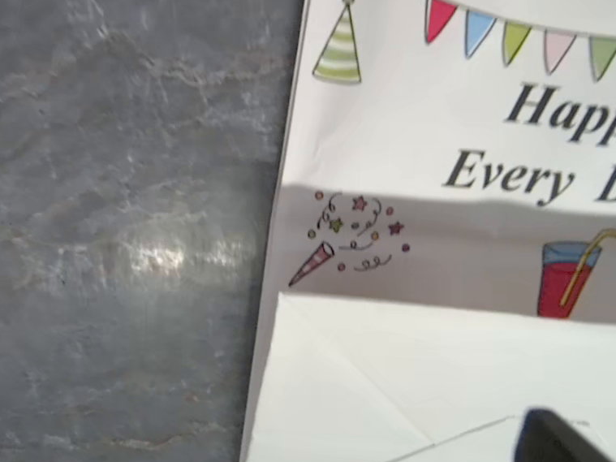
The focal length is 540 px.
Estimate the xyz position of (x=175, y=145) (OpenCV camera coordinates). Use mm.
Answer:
(-46, -28, 185)

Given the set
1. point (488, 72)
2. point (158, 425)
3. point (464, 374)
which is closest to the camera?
point (488, 72)

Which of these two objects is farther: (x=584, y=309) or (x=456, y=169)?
(x=584, y=309)

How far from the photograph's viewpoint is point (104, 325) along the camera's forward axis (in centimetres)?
21.3

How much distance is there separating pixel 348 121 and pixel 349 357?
78mm

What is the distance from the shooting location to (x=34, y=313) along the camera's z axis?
20.6 cm

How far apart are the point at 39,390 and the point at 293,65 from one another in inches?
6.25

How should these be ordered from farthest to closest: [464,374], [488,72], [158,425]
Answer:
[158,425]
[464,374]
[488,72]

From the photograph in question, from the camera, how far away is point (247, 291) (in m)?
0.215

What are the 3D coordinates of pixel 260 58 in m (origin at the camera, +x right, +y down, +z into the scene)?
(-0.016, -0.054, 0.177)

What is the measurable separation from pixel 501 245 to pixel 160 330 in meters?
0.134

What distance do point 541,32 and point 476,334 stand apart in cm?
9.8

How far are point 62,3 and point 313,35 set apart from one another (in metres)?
0.082

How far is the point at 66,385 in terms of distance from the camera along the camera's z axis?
0.728 feet

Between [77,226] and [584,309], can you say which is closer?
[77,226]

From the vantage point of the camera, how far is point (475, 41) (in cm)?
18.4

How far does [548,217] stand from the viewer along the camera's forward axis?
219 millimetres

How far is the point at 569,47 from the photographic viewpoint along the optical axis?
0.628 feet

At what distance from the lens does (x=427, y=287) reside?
0.743 ft

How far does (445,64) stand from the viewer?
18.6 cm

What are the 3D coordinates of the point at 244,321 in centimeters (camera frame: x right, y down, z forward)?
(-2.6, 3.2, 22.1)

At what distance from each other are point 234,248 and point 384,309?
57 mm

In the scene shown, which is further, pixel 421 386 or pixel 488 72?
pixel 421 386
